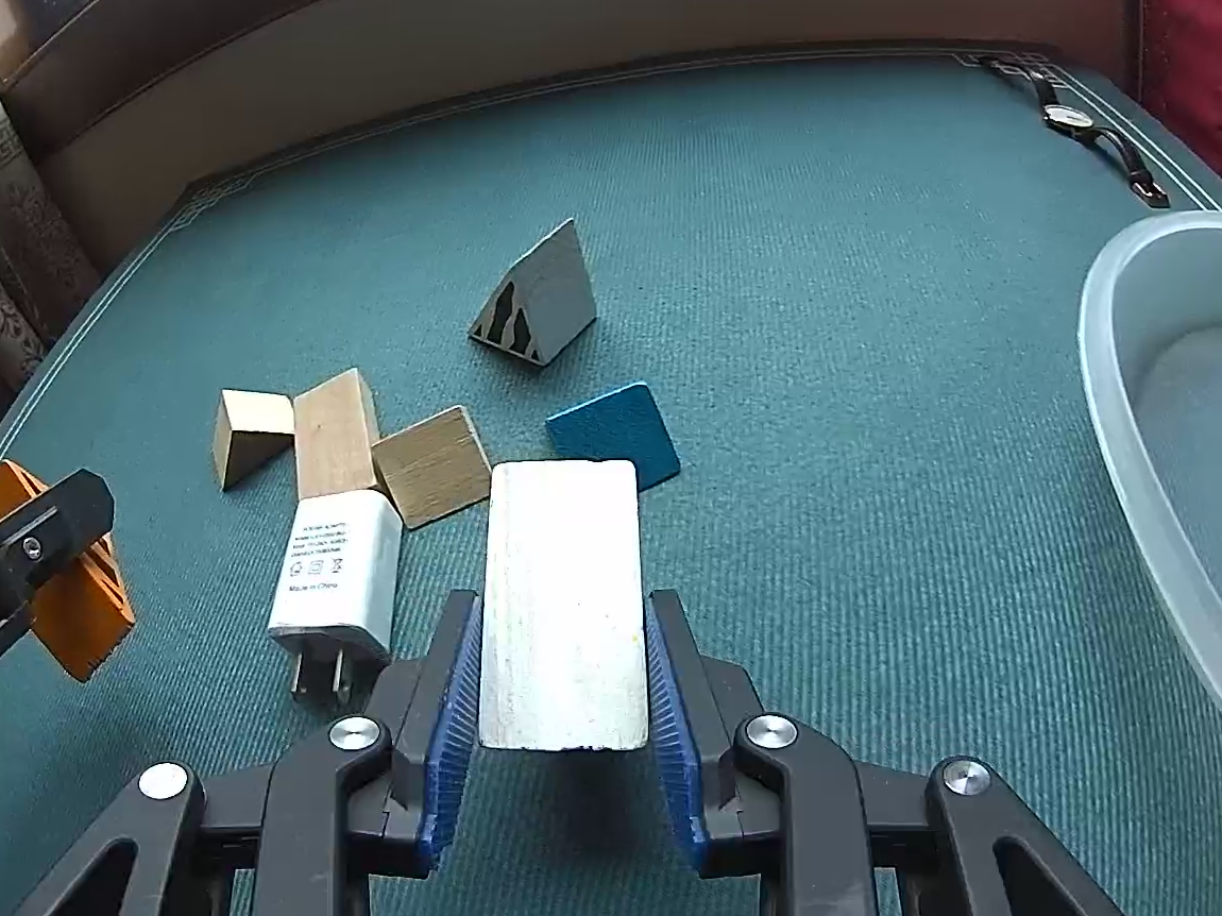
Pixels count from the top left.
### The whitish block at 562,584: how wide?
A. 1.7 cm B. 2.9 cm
B

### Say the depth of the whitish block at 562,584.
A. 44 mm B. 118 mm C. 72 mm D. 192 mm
B

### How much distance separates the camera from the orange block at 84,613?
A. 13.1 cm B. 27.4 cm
A

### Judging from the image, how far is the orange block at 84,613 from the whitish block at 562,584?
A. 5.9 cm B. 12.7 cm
B

